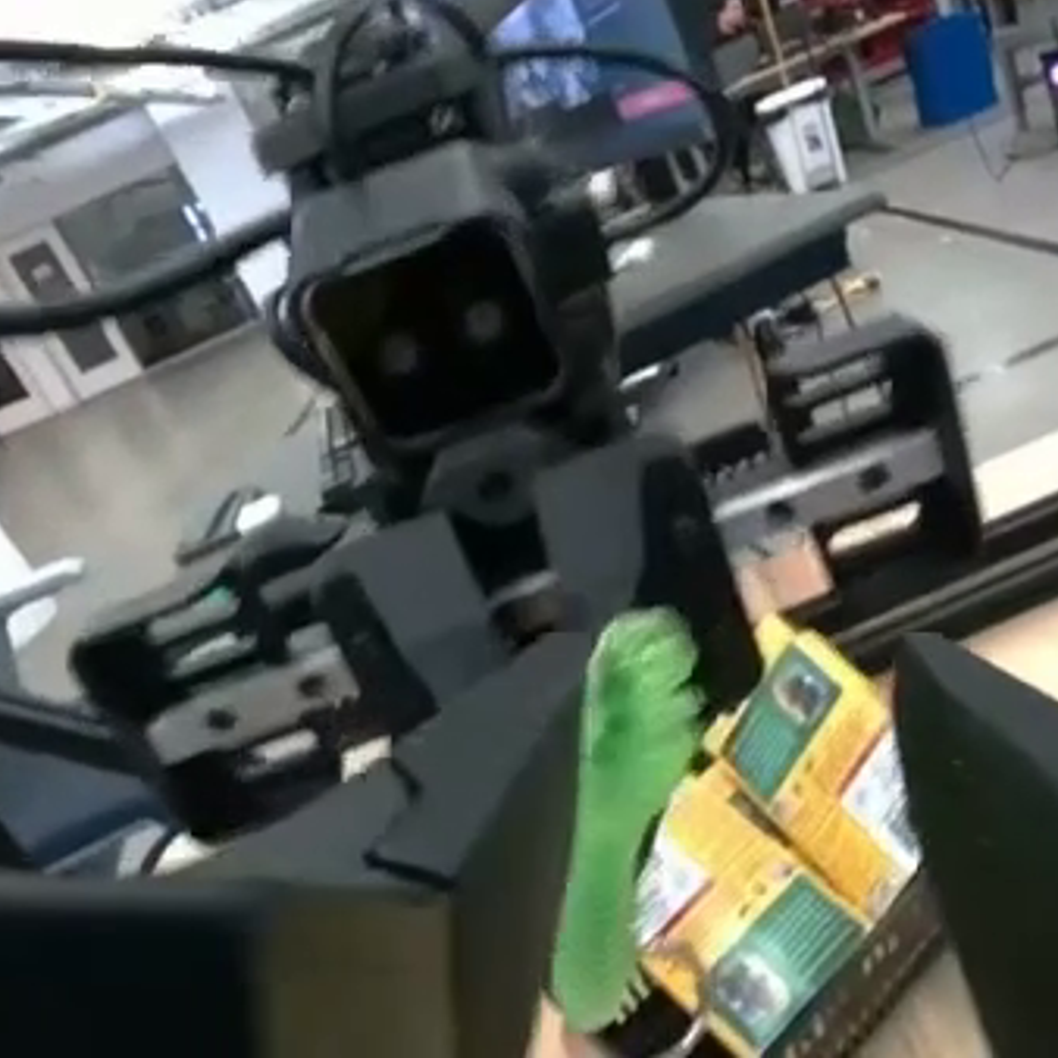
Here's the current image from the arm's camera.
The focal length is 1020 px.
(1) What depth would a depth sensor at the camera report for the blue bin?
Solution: about 5.34 m
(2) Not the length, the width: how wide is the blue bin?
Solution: about 0.45 m
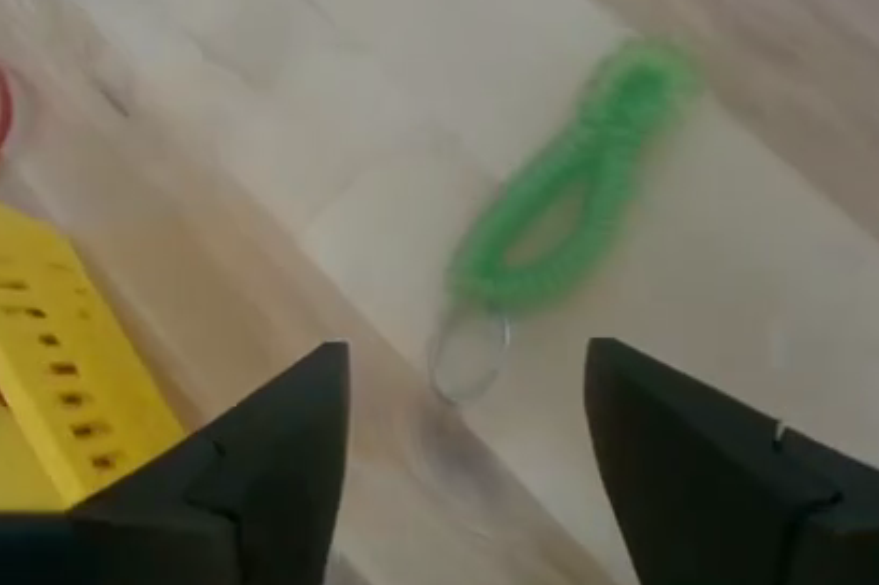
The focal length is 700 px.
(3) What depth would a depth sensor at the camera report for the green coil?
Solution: about 0.15 m
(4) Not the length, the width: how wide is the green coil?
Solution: about 0.02 m
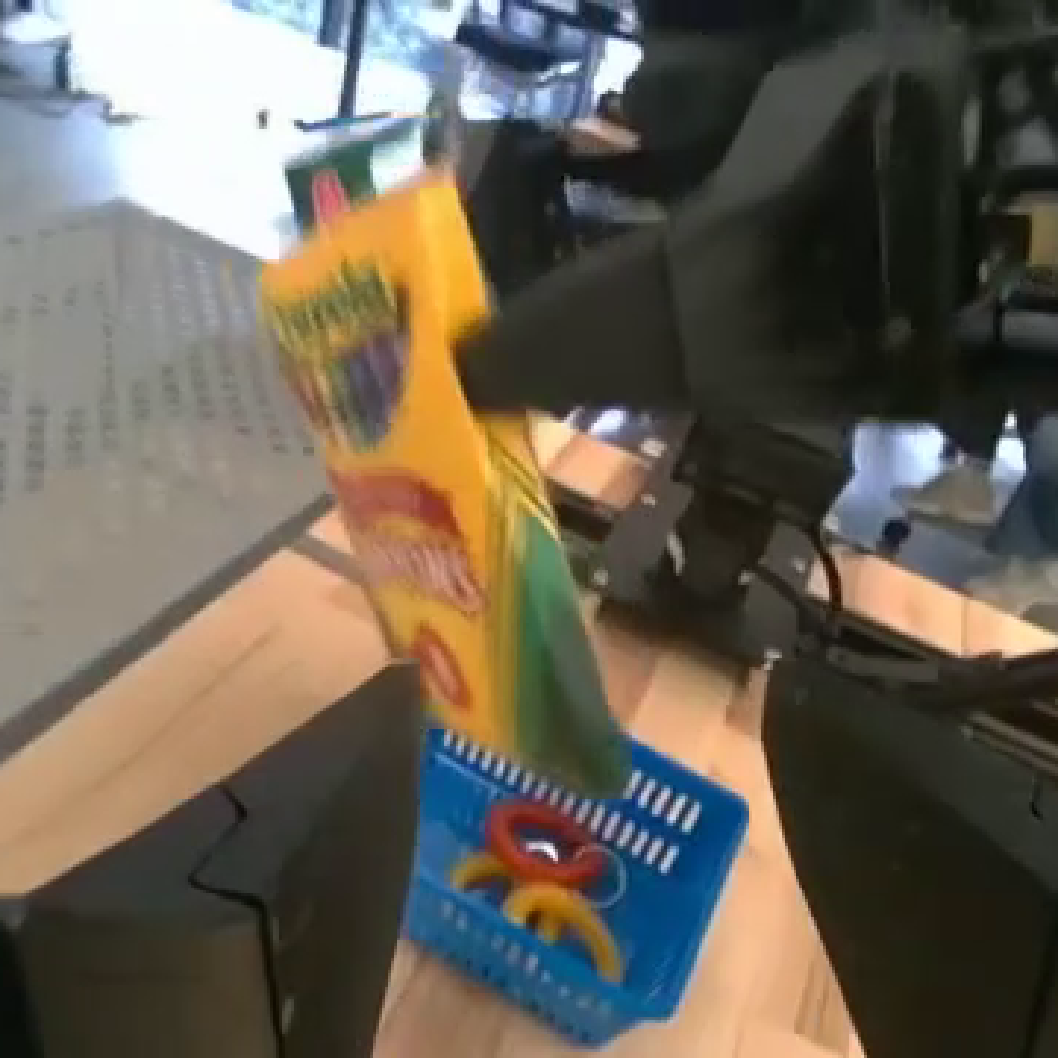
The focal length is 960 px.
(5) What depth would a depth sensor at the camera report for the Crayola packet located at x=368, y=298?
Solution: about 0.15 m
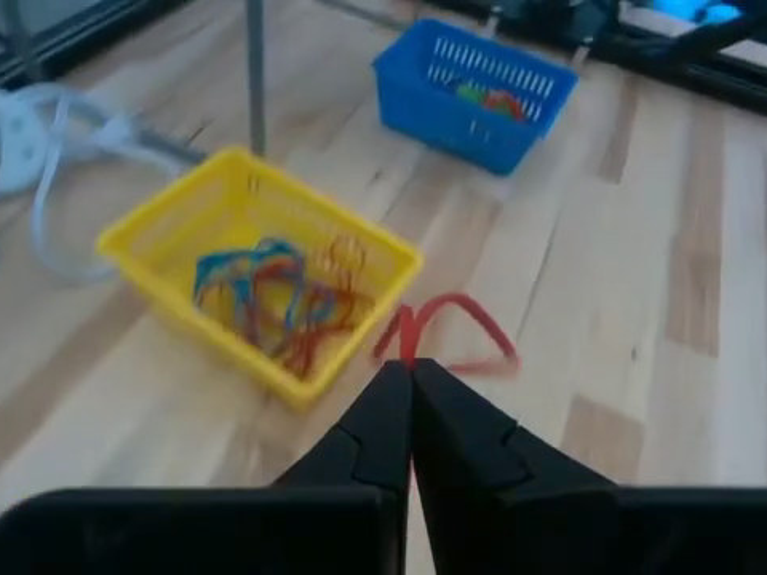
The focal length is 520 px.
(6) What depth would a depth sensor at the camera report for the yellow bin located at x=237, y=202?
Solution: about 0.36 m
